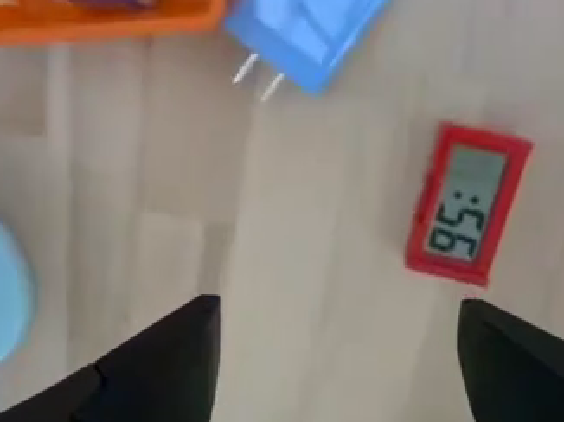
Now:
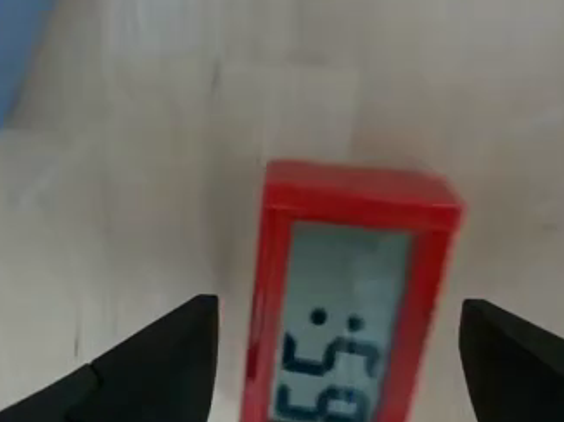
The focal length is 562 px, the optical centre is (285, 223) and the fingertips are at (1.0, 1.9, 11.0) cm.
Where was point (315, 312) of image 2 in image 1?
[456, 192]
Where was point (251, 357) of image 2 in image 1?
[421, 212]
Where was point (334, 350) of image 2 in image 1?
[463, 213]
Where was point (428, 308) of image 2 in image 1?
[511, 196]
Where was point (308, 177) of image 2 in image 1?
[464, 125]
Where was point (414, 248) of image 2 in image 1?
[507, 162]
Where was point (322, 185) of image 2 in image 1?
[469, 129]
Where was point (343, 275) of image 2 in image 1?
[472, 174]
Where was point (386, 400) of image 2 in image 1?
[484, 243]
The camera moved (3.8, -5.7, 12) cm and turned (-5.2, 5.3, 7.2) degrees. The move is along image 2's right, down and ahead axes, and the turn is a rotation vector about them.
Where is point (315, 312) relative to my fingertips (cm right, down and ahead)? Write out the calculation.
Same point in image 1: (456, 192)
Lens distortion: small
With the camera's turn undone = (456, 192) rotated by (5.2, -5.3, -7.2) degrees = (394, 124)
Parallax in y = 124 - 312 = -188 px
Pixels from centre = 124 - 223 = -99 px
Depth = (focal length · move down - pixels from centre · move ahead) / parallax = (562 · (-5.7) - (-99) · 12) / (-188) = (-3203.4 - (-1188)) / (-188) = -2015.4 / (-188) = 10.7 cm
Right of the camera = (x - centre x) · depth / focal length = (315 - 285) · 10.7 / 562 = 0.6 cm
Down from the camera = (y - centre y) · depth / focal length = (312 - 223) · 10.7 / 562 = 1.7 cm
Offset = (right, down, depth) - fingertips = (0.6, 1.7, 10.7) - (1.0, 1.9, 11.0) = (-0.4, -0.2, -0.3) cm
Between the fingers? yes
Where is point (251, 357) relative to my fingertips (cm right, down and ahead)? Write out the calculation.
Same point in image 1: (421, 212)
Lens distortion: small
With the camera's turn undone = (421, 212) rotated by (5.2, -5.3, -7.2) degrees = (362, 148)
Parallax in y = 148 - 357 = -209 px
Pixels from centre = 148 - 223 = -75 px
Depth = (focal length · move down - pixels from centre · move ahead) / parallax = (562 · (-5.7) - (-75) · 12) / (-209) = (-3203.4 - (-900)) / (-209) = -2303.4 / (-209) = 11.0 cm
Right of the camera = (x - centre x) · depth / focal length = (251 - 285) · 11.0 / 562 = -0.7 cm
Down from the camera = (y - centre y) · depth / focal length = (357 - 223) · 11.0 / 562 = 2.6 cm
Offset = (right, down, depth) - fingertips = (-0.7, 2.6, 11.0) - (1.0, 1.9, 11.0) = (-1.7, 0.7, 0.0) cm
Between the fingers? yes
